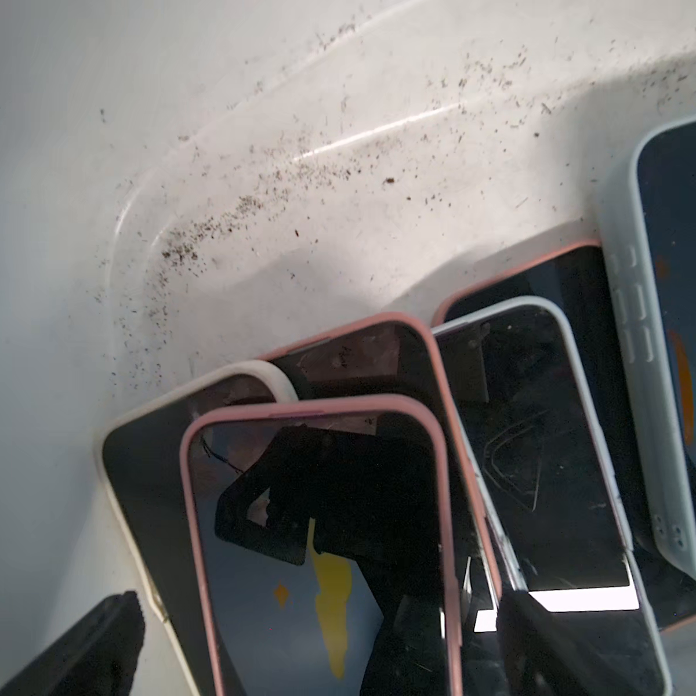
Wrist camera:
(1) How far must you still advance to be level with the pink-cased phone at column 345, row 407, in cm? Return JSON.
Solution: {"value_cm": 3.5}
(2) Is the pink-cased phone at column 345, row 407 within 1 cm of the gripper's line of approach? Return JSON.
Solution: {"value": false}
